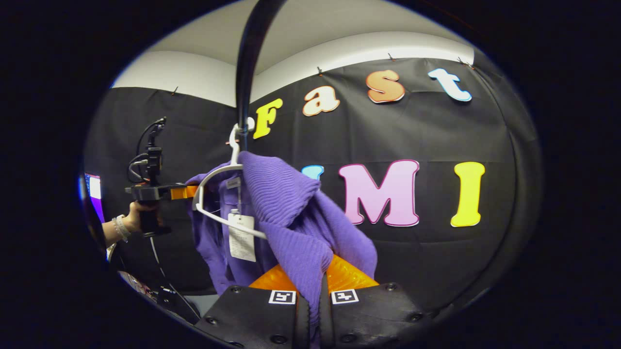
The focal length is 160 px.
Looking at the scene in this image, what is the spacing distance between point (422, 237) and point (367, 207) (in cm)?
26.8

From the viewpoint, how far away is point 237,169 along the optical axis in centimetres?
21.0

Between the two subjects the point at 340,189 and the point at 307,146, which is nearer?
the point at 340,189

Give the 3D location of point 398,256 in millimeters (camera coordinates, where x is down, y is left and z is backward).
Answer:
(346, -333, -459)

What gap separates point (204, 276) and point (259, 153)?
3.598 ft

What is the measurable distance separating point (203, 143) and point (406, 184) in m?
1.298

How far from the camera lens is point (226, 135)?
1.093 m

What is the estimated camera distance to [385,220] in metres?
0.524

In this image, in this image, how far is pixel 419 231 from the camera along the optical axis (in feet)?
1.443

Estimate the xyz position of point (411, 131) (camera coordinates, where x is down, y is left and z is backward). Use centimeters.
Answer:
(-21.9, -40.9, -51.8)

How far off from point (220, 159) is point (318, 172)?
82.2 cm

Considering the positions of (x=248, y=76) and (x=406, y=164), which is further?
(x=406, y=164)

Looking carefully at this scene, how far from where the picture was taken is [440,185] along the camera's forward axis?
426 mm

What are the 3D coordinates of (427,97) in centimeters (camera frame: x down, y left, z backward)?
(-42.0, -52.9, -46.2)

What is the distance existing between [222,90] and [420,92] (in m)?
2.006

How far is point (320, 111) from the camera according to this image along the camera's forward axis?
2.494 ft

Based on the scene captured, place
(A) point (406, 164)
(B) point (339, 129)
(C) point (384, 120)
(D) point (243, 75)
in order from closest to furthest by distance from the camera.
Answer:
(D) point (243, 75) < (A) point (406, 164) < (C) point (384, 120) < (B) point (339, 129)

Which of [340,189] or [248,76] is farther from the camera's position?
[340,189]

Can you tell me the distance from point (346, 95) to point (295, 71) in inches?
45.95

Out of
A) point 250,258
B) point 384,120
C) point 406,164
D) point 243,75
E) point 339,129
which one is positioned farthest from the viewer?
point 339,129

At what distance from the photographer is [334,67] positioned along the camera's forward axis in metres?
0.760

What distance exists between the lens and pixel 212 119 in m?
0.989

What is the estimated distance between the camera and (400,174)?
1.698ft
